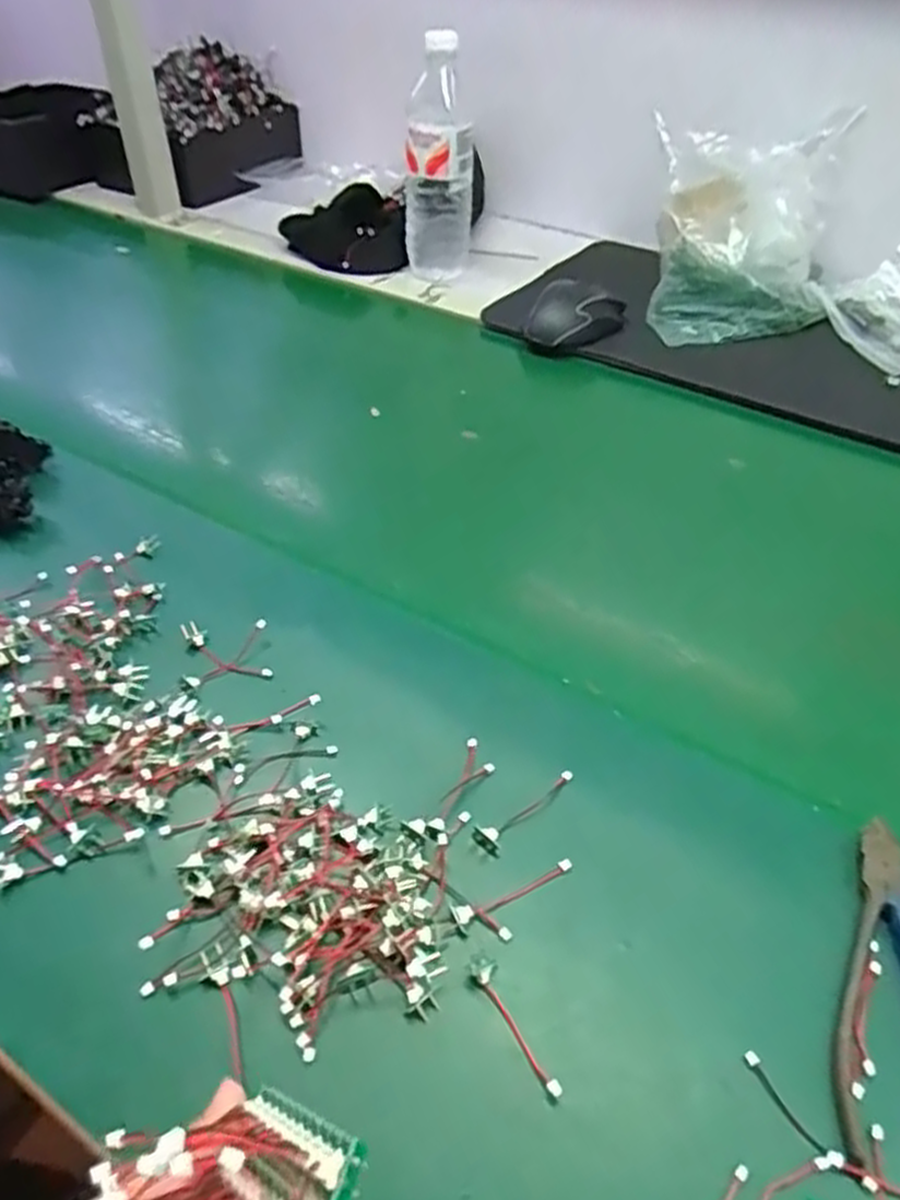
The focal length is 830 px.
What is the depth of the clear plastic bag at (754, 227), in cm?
82.2
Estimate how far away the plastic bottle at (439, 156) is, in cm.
86.5
